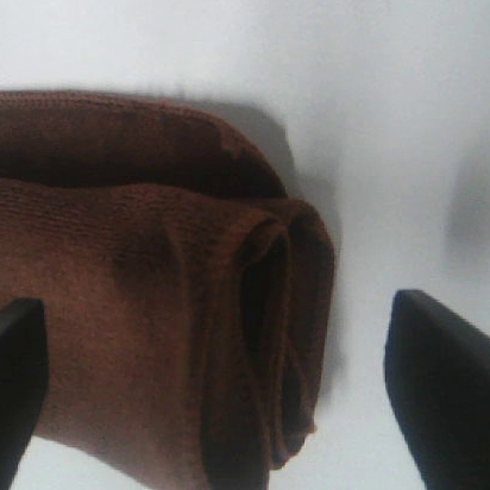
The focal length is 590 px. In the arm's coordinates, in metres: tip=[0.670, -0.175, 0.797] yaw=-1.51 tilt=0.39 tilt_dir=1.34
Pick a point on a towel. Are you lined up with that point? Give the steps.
Towel: pixel (131, 213)
Going straight down, the gripper lands at: (232, 311)
Offset right in the image ≈ -0.028 m
Offset up in the image ≈ 0.017 m
Image right, in the arm's axes = (cos(yaw), sin(yaw)) = (cos(-1.51), sin(-1.51)) = (0.061, -0.998)
Image up, in the arm's axes = (-sin(yaw), cos(yaw)) = (0.998, 0.061)
Move = offset right · image right + offset up · image up = -0.028 · (0.061, -0.998) + 0.017 · (0.998, 0.061) = (0.015, 0.029) m
New position = tip + move = (0.670, -0.175) + (0.015, 0.029) = (0.685, -0.146) m
Length of the move = √(0.015² + 0.029²) = 0.033 m
Lined up (within 0.02 m)? 0.033 ≥ 0.02, so no
